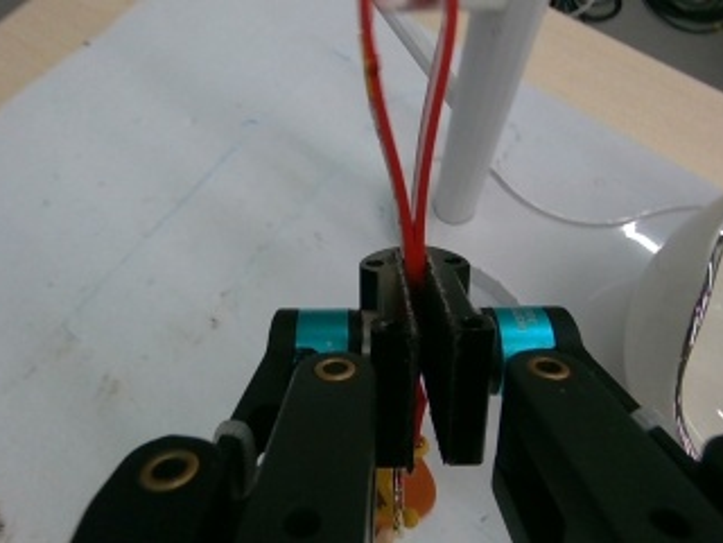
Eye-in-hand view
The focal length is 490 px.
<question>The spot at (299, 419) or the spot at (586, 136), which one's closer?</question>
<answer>The spot at (299, 419).</answer>
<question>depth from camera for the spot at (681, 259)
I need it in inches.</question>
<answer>6.1 inches.</answer>
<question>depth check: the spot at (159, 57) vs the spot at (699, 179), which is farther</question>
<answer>The spot at (159, 57).</answer>
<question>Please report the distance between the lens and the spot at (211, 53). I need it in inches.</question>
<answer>11.5 inches.</answer>
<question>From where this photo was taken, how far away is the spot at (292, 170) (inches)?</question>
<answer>10.3 inches.</answer>
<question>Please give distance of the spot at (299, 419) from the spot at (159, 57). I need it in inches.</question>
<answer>11.8 inches.</answer>
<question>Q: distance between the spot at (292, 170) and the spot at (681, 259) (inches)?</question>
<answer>7.1 inches.</answer>
